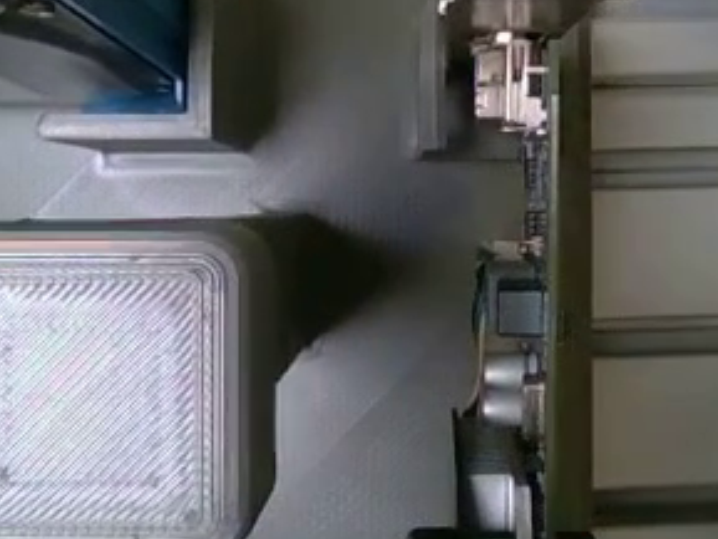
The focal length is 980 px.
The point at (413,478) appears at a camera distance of 9.0 in.
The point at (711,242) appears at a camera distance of 8.9 in.
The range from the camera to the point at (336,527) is 9.1 in.
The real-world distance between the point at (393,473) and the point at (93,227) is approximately 6.0 in.
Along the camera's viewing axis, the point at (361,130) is 8.9 in out.
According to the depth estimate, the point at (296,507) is 9.1 in from the camera.
